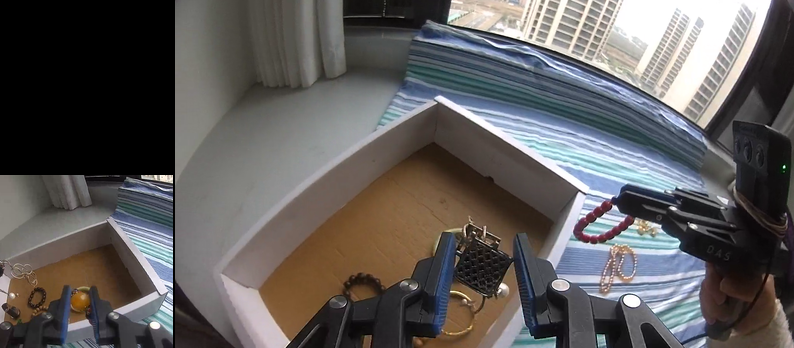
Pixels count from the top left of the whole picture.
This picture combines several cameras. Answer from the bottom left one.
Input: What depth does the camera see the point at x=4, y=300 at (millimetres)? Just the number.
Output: 428
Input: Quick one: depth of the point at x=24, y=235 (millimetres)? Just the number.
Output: 786
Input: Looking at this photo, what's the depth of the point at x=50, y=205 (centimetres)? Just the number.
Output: 101.9
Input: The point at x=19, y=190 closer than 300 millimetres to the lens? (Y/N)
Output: N.
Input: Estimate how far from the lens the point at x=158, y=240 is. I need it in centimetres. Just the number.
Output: 46.0
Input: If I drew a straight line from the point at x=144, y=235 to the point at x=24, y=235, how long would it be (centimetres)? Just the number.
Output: 69.2
